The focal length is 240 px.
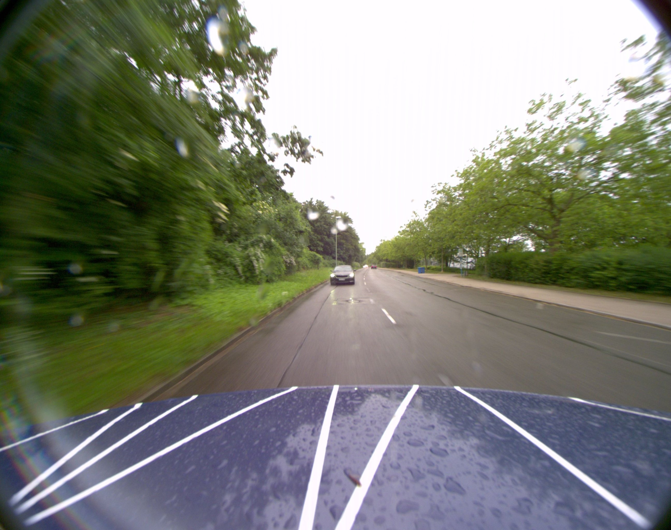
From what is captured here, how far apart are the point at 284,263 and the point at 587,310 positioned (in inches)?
596

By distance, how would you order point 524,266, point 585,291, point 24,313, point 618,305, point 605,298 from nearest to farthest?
point 24,313 → point 618,305 → point 605,298 → point 585,291 → point 524,266

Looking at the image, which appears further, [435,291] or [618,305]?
[435,291]

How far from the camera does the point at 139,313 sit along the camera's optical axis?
5542 mm

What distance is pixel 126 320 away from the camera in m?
5.07

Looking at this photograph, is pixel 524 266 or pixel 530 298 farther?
pixel 524 266

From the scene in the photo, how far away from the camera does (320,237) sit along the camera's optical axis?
50.6m

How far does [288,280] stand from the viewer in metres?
16.6

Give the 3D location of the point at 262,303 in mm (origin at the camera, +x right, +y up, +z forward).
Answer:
(-2656, -1286, 8417)

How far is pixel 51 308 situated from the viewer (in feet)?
12.9

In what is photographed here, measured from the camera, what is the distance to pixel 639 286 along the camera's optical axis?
10416 mm

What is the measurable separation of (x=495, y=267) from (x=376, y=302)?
1808cm

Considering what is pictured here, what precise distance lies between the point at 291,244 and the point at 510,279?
18981 millimetres

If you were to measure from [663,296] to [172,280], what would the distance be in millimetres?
18022

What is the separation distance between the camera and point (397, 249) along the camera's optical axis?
2696 inches

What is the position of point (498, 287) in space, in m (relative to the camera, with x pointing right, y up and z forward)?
(11.90, -1.46, 17.35)

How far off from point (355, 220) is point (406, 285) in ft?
150

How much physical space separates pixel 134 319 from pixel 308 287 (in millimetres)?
9626

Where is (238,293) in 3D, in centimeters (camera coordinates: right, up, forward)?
(-406, -106, 975)

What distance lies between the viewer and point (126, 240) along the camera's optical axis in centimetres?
434

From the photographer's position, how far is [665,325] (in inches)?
264

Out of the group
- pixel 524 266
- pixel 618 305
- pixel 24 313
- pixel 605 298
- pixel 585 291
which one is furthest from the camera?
pixel 524 266

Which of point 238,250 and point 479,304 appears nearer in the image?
point 479,304
